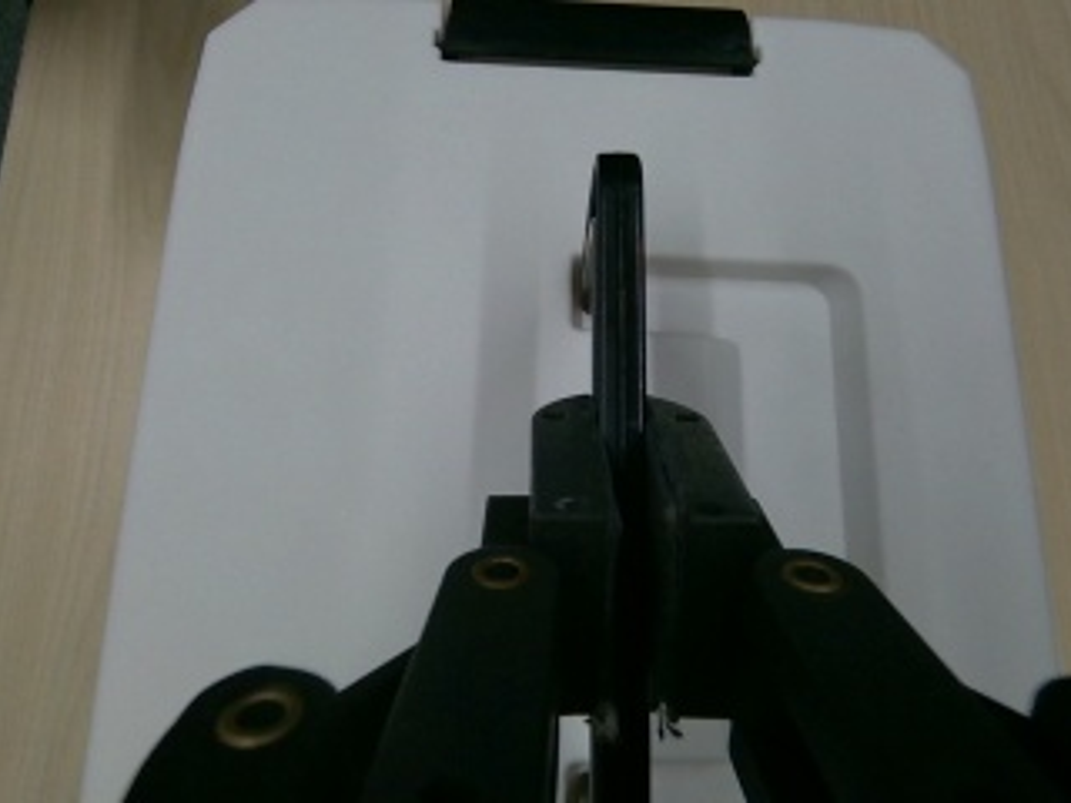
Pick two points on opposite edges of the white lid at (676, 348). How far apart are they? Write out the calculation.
Actual size ≈ 18.3 cm
Edge pixels: (140, 406), (1005, 313)
Size in the image = √((1005 - 140)² + (406 - 313)²) = 870 px
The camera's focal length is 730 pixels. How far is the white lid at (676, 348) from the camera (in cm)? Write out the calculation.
Distance from the camera = focal length · actual size / size in the image = 730 · 18.3 / 870 = 15.4 cm
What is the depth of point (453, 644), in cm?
6.1
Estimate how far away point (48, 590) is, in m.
0.274
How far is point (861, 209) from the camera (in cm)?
16.6
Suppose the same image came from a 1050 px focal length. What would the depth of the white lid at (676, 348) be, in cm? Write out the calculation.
Distance from the camera = focal length · actual size / size in the image = 1050 · 18.3 / 870 = 22.1 cm
